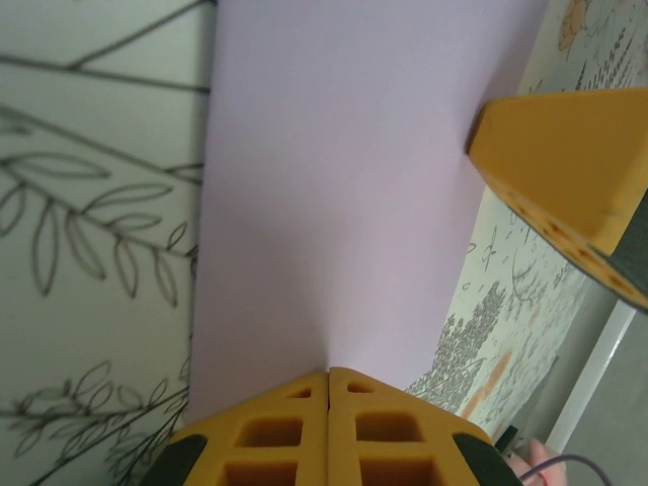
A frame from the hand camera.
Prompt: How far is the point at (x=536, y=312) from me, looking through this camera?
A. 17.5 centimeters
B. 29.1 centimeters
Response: B

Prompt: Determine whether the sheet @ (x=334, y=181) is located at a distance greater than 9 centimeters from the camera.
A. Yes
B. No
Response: B

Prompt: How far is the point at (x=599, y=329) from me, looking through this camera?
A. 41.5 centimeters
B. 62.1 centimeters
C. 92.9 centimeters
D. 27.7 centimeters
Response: B

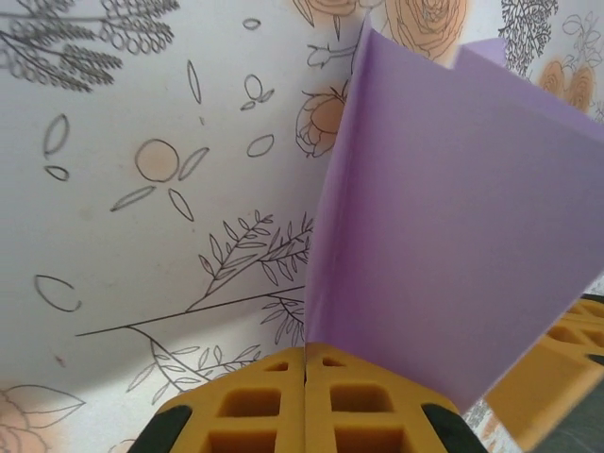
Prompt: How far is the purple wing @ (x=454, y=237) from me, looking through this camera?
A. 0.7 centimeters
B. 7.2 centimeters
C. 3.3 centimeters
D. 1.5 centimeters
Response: B

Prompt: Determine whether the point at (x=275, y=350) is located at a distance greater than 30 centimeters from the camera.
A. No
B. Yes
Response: A

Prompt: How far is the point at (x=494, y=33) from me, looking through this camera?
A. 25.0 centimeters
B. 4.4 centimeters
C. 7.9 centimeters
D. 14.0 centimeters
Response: D

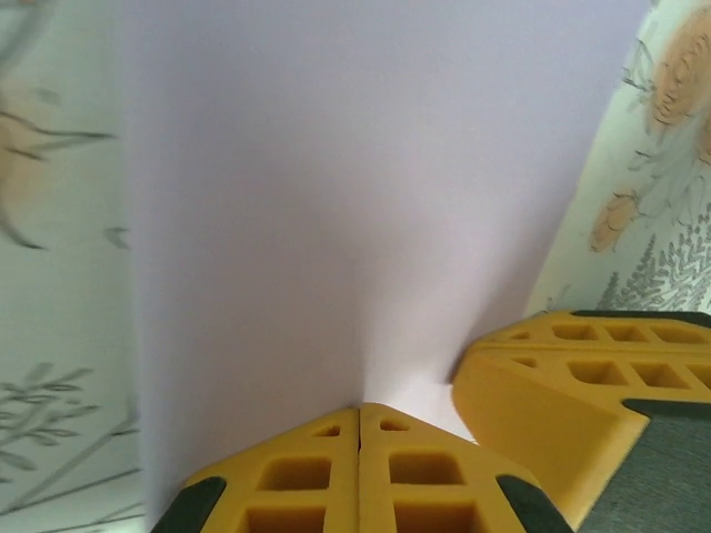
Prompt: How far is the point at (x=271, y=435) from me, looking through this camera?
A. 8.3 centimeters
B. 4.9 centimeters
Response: A

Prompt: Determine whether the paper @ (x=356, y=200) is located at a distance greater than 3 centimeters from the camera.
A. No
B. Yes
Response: B

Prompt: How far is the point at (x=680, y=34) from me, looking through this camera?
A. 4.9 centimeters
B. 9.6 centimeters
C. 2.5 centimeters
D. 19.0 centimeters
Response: B

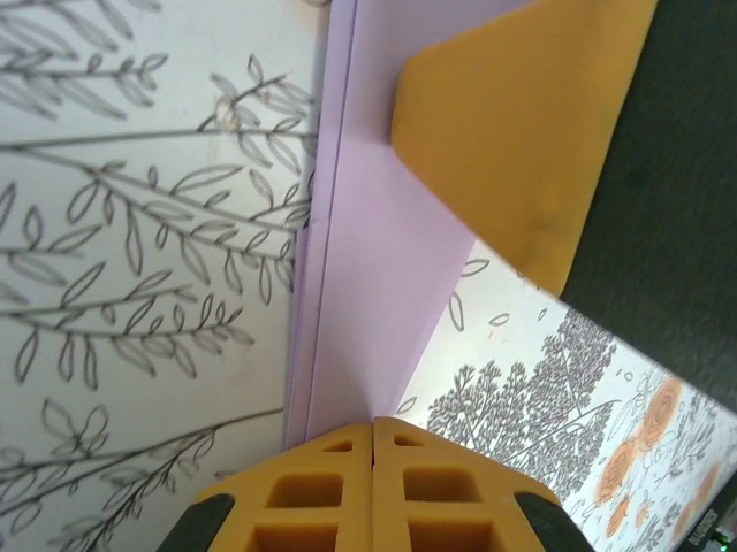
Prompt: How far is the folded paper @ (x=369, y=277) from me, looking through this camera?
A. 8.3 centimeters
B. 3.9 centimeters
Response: A

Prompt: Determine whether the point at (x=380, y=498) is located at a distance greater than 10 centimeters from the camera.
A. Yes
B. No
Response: B

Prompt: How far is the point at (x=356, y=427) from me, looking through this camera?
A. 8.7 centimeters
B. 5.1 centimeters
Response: A

